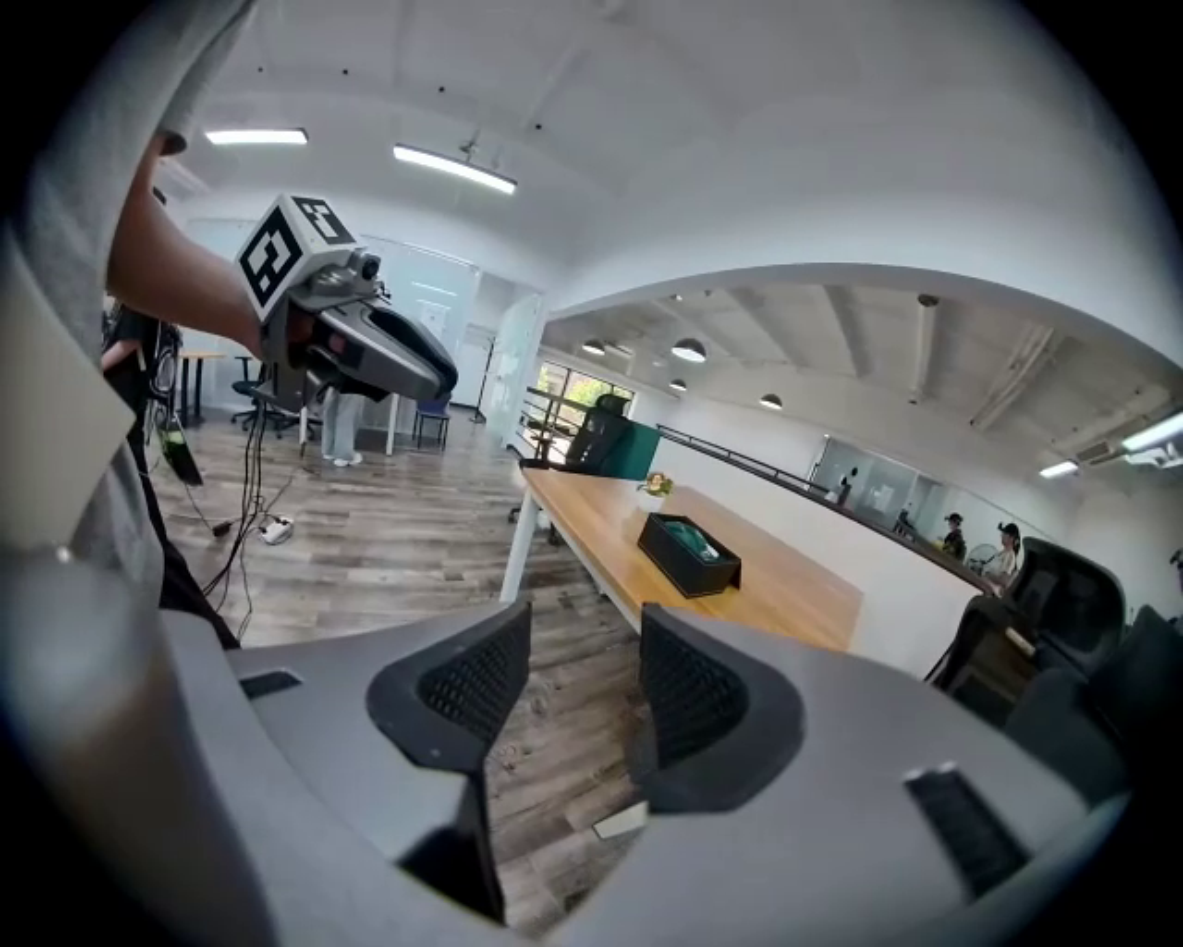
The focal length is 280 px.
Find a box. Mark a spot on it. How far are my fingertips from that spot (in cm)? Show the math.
Where the fingertips would meet: pixel (573, 597), depth ≈ 10.7 cm
Box: pixel (695, 578), depth ≈ 51.9 cm
Ahead = object depth - fingertip depth = 51.9 - 10.7 = 41.2 cm
Right of the fingertips ≈ 21.7 cm
Down from the fingertips ≈ 17.1 cm
Distance = sqrt(ahead^2 + right^2 + down^2) = sqrt(41.2^2 + 21.7^2 + 17.1^2) = 49.6 cm
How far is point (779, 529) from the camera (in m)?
1.13
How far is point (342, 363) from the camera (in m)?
0.15
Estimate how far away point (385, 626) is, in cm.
92.0
